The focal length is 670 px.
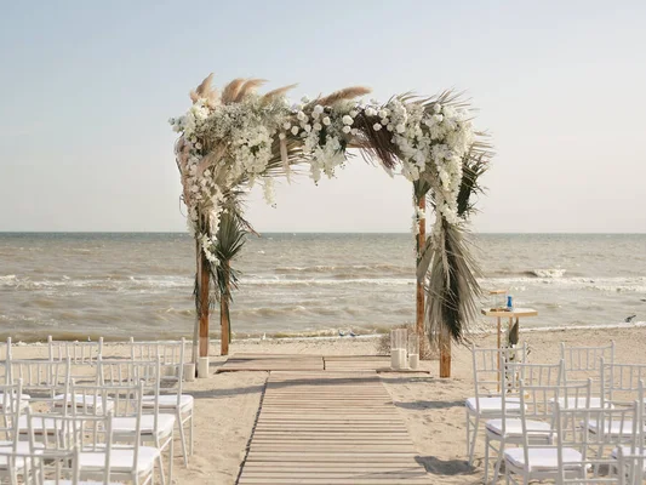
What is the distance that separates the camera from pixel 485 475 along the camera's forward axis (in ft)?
15.1

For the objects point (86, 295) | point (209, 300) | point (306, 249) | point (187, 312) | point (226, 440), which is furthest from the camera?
point (306, 249)

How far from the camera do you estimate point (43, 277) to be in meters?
28.0

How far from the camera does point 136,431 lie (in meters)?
3.52

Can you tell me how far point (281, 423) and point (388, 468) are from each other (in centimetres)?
140

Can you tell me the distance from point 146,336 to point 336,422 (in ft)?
30.8

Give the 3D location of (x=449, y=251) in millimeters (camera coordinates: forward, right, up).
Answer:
(7894, 1491, -107)

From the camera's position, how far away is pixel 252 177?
7.88 meters

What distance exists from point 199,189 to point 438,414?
12.5ft

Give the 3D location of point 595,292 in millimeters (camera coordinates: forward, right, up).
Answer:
(24343, 9939, -1832)

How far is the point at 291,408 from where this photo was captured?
640 centimetres

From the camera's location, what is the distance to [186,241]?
61.3 metres

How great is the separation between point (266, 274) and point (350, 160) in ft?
73.3

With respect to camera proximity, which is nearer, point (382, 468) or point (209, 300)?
point (382, 468)

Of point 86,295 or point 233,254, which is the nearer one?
point 233,254

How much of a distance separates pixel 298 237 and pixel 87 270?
160ft

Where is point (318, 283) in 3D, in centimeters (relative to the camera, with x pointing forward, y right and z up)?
(2608, -19, -159)

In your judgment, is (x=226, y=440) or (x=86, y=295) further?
(x=86, y=295)

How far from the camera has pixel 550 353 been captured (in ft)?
36.7

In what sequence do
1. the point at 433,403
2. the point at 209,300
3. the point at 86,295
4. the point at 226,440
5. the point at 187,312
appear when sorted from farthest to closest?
the point at 86,295 > the point at 187,312 > the point at 209,300 > the point at 433,403 > the point at 226,440

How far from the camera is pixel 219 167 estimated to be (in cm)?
810

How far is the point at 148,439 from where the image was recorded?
4.25m

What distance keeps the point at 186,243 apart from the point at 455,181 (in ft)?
173
